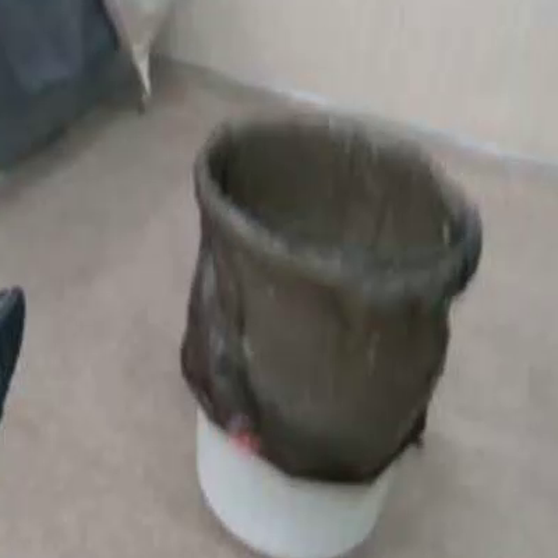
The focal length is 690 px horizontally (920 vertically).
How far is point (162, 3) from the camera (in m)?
1.234
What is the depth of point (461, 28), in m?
1.388
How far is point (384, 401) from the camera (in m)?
0.528
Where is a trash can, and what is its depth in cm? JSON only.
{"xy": [282, 297], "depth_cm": 49.6}
